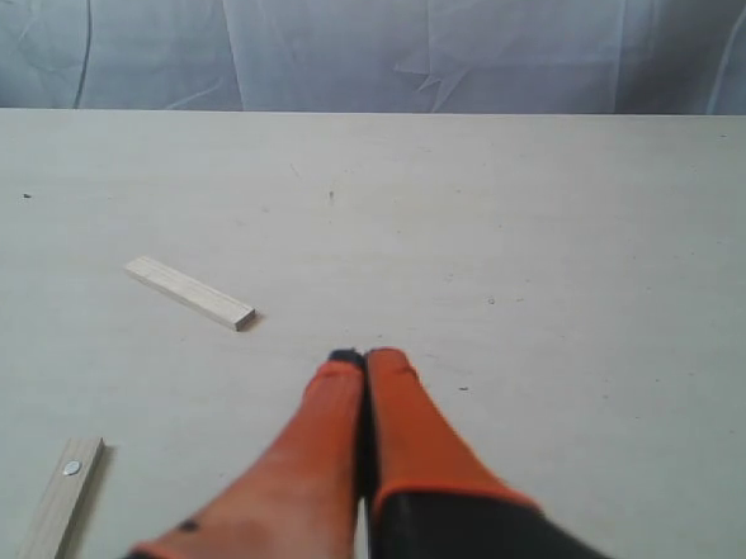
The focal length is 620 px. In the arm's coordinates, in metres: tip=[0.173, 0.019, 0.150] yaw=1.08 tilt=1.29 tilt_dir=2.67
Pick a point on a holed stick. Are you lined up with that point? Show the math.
Holed stick: pixel (61, 507)
Spot straight below the gripper: below the image
Error right in the image ≈ -0.151 m
Error up in the image ≈ 0.083 m
Image right, in the arm's axes = (cos(yaw), sin(yaw)) = (cos(1.08), sin(1.08)) = (0.471, 0.882)
Image up, in the arm's axes = (-sin(yaw), cos(yaw)) = (-0.882, 0.471)
Move = error right × image right + error up × image up = -0.151 × (0.471, 0.882) + 0.083 × (-0.882, 0.471) = (-0.144, -0.094) m
Goal = tip + move = (0.173, 0.019) + (-0.144, -0.094) = (0.029, -0.075) m
Length of the move = √((-0.144)² + (-0.094)²) = 0.172 m
Lined up (within 0.02 m)? 0.172 ≥ 0.02, so no
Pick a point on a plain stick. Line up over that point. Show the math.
Plain stick: pixel (188, 293)
Spot straight below the gripper: below the image
Error right in the image ≈ -0.124 m
Error up in the image ≈ 0.228 m
Image right, in the arm's axes = (cos(yaw), sin(yaw)) = (cos(1.08), sin(1.08)) = (0.471, 0.882)
Image up, in the arm's axes = (-sin(yaw), cos(yaw)) = (-0.882, 0.471)
Move = error right × image right + error up × image up = -0.124 × (0.471, 0.882) + 0.228 × (-0.882, 0.471) = (-0.260, -0.002) m
Goal = tip + move = (0.173, 0.019) + (-0.260, -0.002) = (-0.087, 0.017) m
Length of the move = √((-0.260)² + (-0.002)²) = 0.260 m
Already lined up (within 0.02 m)? 0.260 ≥ 0.02, so no
